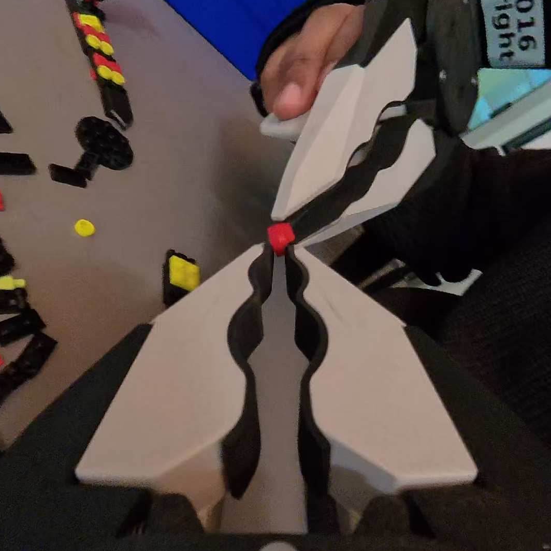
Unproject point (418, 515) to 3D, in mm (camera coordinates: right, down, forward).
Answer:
(21, 35, 59)

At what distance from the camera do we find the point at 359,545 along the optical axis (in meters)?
0.051

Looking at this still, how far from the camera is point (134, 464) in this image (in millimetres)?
66

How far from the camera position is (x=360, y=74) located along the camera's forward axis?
15.5 centimetres

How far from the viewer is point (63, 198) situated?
0.195m

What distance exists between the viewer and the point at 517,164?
39.7 cm

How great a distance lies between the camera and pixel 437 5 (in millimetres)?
179

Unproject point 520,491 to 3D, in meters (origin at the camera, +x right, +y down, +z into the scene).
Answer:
(0.037, 0.033, 0.061)

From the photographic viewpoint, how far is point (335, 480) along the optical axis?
0.071 meters

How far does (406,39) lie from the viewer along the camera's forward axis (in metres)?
0.174

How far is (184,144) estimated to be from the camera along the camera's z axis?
29.7 centimetres

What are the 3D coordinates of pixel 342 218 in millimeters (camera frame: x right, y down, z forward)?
(25, -21, 157)
